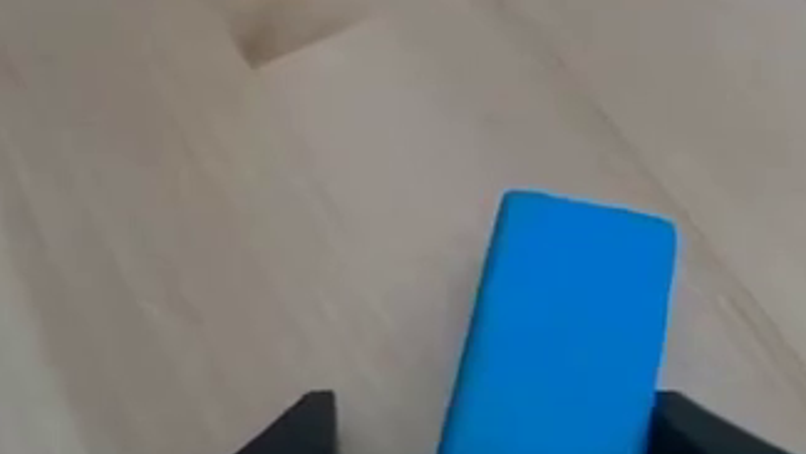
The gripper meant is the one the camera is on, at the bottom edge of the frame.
In the left-right direction, how far is the blue block seen at (551, 435) from the fingers (centimetres)?
0.4 centimeters right.
